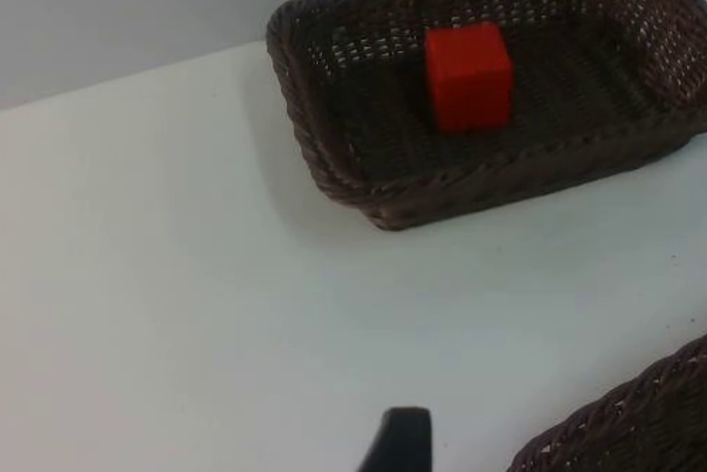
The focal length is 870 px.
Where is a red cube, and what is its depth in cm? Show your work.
Pixel: (469, 76)
Edges: (462, 26), (476, 129)
Size in pixels = sqrt((476 - 462)**2 + (129 - 26)**2) = 104 px
Physical size ~ 6.9 cm
Distance = focal length * physical size / size in pixels = 870 * 6.9 / 104 = 57.7 cm
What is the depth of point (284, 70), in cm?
56.2
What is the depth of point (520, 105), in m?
0.617
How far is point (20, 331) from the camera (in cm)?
52.9
